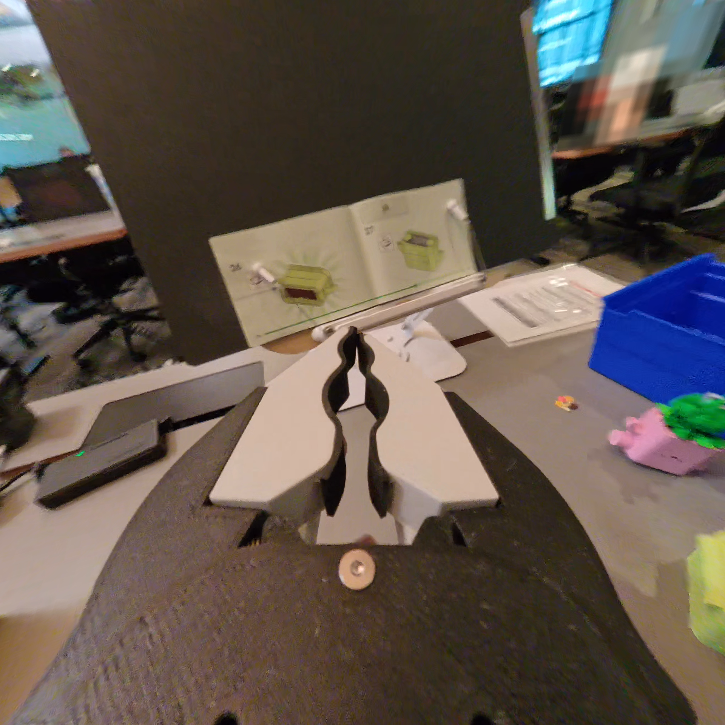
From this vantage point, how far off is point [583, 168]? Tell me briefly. Measured from the camera, point [583, 168] is 2.041 m away.
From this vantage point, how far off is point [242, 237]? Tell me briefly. Measured from the camera, point [242, 237] is 0.286 m away.
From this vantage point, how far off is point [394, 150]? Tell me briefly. Measured from the camera, point [394, 150] is 0.308 m away.
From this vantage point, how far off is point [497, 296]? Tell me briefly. Measured from the camera, point [497, 296] is 0.598 m away.
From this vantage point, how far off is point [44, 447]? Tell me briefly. Measured from the camera, point [44, 447] is 0.431 m away.
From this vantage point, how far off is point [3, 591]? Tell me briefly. Measured from the camera, point [3, 591] is 0.285 m away.
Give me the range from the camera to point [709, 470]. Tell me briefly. The z-distance from the camera to point [709, 470] is 0.289 m.
